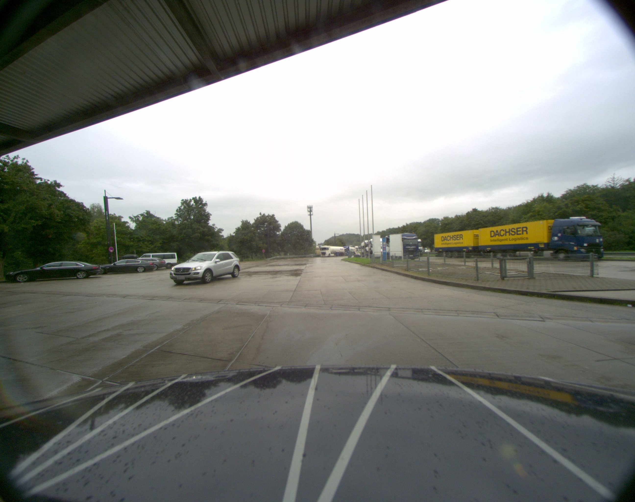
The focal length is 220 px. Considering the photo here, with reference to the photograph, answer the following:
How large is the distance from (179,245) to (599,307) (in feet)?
158

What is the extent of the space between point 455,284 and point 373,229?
20.4 meters

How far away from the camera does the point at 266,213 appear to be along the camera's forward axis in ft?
206

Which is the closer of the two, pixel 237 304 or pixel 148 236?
pixel 237 304

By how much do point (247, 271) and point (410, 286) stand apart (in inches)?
598

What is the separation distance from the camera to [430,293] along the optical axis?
8193 mm

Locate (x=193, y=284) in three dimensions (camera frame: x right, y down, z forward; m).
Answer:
(-7.07, 1.75, 12.58)

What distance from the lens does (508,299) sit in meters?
6.96

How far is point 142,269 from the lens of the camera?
74.0 feet

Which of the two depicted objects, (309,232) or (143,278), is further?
(309,232)

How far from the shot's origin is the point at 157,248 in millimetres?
37788

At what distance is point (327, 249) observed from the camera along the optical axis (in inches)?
2703

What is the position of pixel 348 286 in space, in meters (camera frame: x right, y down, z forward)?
(1.37, 1.53, 10.36)

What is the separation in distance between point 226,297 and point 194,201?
42.5m

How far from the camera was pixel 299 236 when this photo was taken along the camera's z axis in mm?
63877

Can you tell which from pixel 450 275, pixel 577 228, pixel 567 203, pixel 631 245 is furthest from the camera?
pixel 567 203

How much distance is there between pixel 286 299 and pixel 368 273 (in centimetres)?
943

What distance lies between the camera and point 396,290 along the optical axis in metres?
9.08

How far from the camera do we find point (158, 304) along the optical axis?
7838 millimetres

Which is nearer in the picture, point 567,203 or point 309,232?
point 567,203

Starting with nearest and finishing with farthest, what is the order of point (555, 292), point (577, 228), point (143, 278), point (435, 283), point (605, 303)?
1. point (605, 303)
2. point (555, 292)
3. point (435, 283)
4. point (143, 278)
5. point (577, 228)

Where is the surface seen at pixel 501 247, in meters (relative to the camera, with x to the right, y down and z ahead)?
(21.62, -0.70, 26.31)

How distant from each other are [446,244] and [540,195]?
23.0 meters
